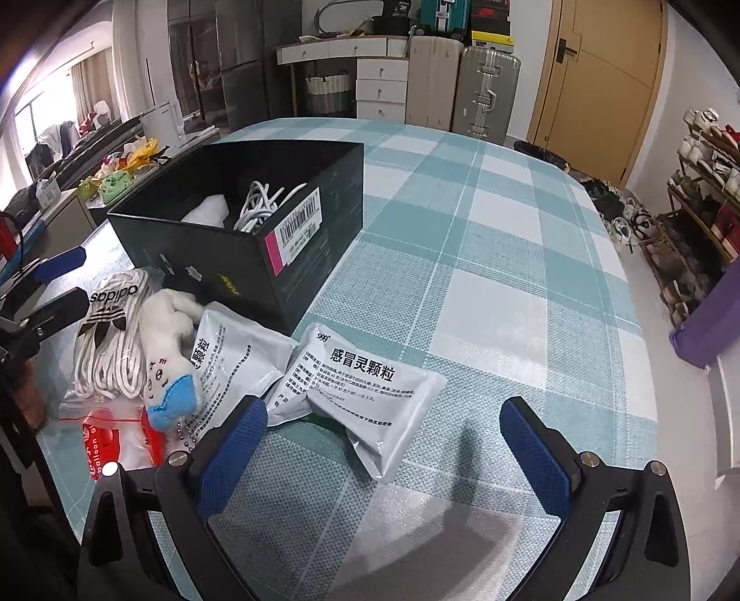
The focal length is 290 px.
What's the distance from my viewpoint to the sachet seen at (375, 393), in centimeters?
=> 13.6 cm
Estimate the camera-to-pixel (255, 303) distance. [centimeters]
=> 14.0 cm
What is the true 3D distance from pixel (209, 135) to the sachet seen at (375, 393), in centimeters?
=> 120.4 cm
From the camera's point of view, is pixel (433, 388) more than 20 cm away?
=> no
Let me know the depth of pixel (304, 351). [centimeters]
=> 14.3 cm
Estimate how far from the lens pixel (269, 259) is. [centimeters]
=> 11.5 cm
